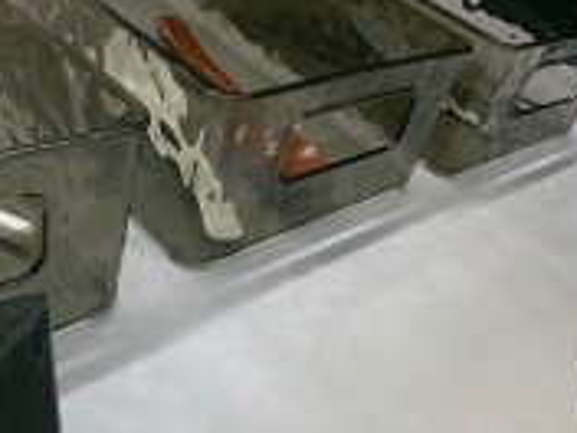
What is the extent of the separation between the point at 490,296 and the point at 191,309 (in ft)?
0.45

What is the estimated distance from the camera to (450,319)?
0.975ft

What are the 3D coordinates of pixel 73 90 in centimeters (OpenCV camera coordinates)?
(-7.0, -4.1, 23.4)

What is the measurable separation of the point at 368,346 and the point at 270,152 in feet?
0.27

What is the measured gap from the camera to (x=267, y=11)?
43.4 cm

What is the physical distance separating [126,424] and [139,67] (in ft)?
0.41

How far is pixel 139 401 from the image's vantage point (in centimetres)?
22.2

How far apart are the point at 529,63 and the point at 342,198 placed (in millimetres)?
124

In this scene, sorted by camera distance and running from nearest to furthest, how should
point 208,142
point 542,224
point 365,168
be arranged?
point 208,142
point 365,168
point 542,224

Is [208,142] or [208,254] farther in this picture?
[208,254]

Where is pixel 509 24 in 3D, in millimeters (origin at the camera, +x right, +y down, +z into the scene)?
(150, -129, 500)

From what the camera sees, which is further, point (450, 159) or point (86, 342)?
point (450, 159)

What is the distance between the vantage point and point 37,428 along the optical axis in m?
0.09

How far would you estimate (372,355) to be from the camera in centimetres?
26.6

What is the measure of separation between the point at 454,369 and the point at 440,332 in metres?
0.02

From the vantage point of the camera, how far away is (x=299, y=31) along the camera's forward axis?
417 millimetres

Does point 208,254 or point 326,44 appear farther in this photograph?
point 326,44

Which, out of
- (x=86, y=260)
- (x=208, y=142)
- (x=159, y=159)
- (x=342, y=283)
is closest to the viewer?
(x=86, y=260)

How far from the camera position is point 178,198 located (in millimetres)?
267

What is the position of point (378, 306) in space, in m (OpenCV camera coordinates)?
(0.037, 0.037, 0.291)

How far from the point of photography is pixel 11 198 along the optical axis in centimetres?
18.6

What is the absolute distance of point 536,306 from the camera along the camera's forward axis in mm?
320

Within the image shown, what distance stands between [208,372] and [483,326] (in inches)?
4.91
